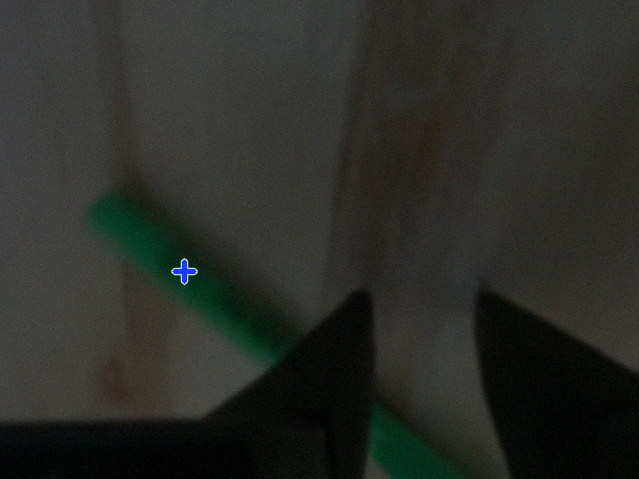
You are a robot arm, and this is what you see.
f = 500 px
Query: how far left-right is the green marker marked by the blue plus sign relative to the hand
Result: 5.1 centimetres to the left.
